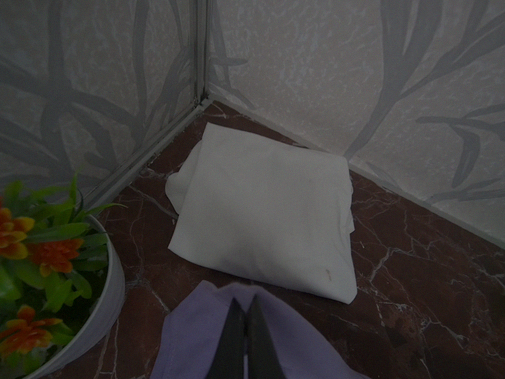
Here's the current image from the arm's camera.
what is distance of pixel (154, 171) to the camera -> around 14.4 inches
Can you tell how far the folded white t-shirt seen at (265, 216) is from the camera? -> around 13.3 inches
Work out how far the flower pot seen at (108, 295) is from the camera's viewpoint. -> around 6.8 inches
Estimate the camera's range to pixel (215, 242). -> around 11.6 inches
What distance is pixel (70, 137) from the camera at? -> around 11.8 inches
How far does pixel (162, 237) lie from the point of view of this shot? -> around 12.3 inches
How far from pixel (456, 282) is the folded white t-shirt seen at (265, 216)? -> around 14.1 inches
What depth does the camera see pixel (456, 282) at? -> around 15.1 inches
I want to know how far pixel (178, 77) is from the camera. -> around 18.1 inches
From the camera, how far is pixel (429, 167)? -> around 17.6 inches
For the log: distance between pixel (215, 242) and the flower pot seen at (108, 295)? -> around 5.6 inches
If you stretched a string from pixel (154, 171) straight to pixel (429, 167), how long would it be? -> around 21.2 inches
